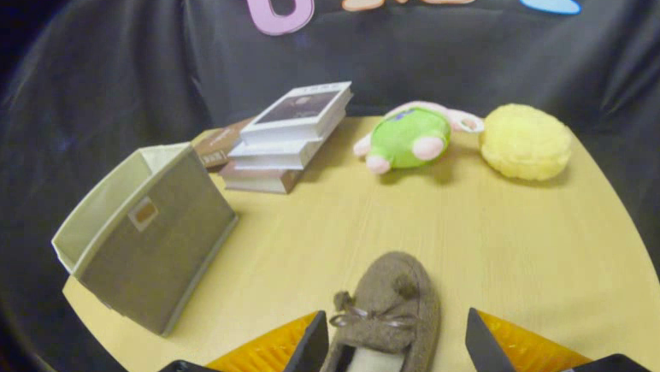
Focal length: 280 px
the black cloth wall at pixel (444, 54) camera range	26in.
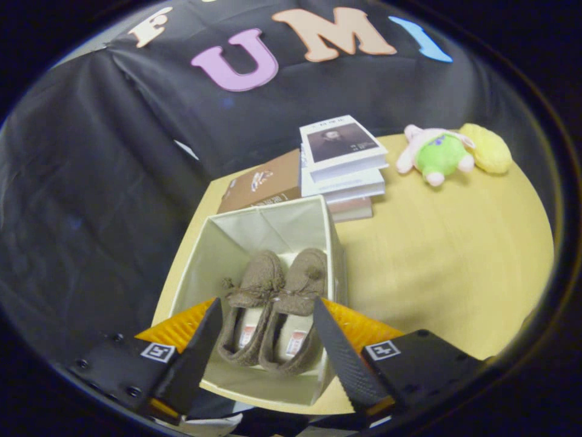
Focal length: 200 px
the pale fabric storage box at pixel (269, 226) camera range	12in.
